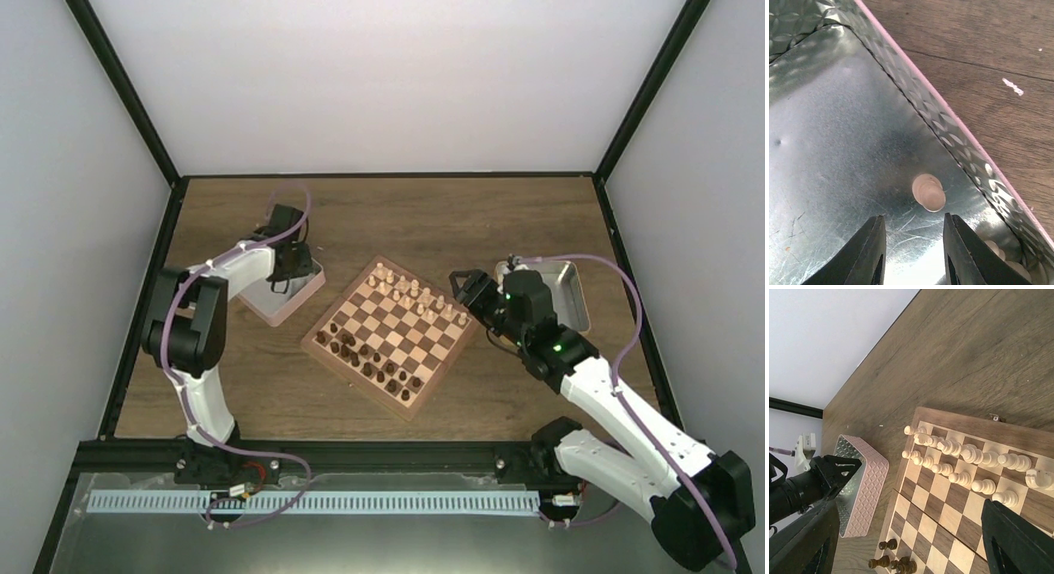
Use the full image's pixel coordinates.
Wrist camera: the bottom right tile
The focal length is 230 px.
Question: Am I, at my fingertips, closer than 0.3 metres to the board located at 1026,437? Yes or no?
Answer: Yes.

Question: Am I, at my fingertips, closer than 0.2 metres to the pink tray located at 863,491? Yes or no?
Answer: No.

